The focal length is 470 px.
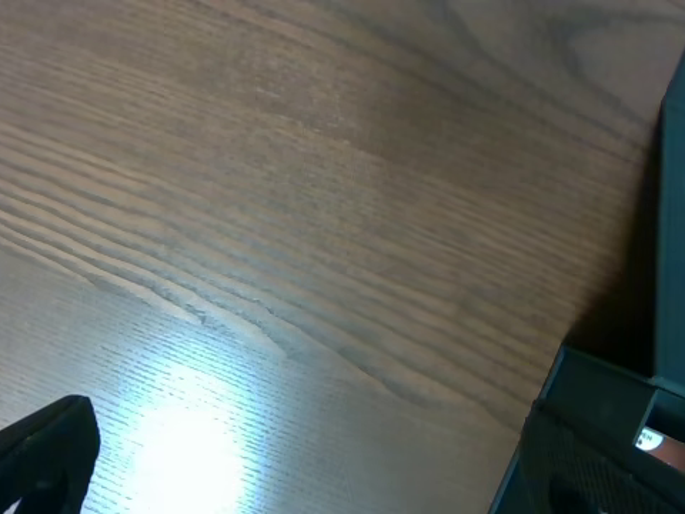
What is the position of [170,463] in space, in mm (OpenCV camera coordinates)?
(-115, 137, 299)

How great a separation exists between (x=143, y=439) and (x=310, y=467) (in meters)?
0.113

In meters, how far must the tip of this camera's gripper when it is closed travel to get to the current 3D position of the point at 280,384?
0.214

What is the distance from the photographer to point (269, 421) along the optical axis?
301 millimetres

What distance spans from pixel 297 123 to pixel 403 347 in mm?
159

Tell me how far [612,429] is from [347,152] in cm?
20.9

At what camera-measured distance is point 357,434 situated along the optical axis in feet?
0.997

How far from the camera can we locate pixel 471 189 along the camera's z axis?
0.303m

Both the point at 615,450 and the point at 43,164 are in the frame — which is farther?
the point at 43,164

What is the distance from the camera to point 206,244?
296 millimetres

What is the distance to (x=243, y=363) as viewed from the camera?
0.299 metres

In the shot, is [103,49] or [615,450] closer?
[615,450]

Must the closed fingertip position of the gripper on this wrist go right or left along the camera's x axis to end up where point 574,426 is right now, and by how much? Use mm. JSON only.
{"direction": "right", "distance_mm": 48}

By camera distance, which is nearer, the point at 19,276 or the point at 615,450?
the point at 615,450

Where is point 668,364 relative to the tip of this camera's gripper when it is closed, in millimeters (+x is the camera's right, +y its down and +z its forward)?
(161, 17, 133)

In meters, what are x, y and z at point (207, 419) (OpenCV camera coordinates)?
(-0.089, 0.107, 0.299)

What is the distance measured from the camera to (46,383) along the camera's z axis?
11.53 inches

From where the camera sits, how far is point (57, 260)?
11.46 inches

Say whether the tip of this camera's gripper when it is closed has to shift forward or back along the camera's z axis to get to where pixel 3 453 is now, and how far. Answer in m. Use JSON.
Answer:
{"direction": "back", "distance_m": 0.030}

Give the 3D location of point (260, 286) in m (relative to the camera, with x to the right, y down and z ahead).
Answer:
(-0.054, 0.019, 0.298)

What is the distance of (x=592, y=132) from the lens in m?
0.306

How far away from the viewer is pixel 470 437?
0.307 m

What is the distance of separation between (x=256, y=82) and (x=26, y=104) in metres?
0.153

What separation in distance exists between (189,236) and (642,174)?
0.293 m

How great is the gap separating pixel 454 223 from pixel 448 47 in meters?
0.112
